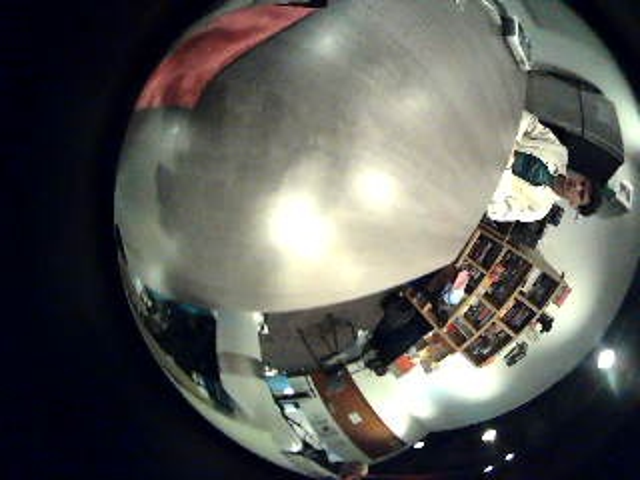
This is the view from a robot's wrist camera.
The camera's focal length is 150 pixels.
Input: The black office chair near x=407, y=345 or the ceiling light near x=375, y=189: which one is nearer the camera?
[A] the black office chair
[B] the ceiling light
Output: [B] the ceiling light
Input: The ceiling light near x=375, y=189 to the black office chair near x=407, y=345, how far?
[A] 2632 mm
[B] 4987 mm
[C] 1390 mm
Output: [A] 2632 mm
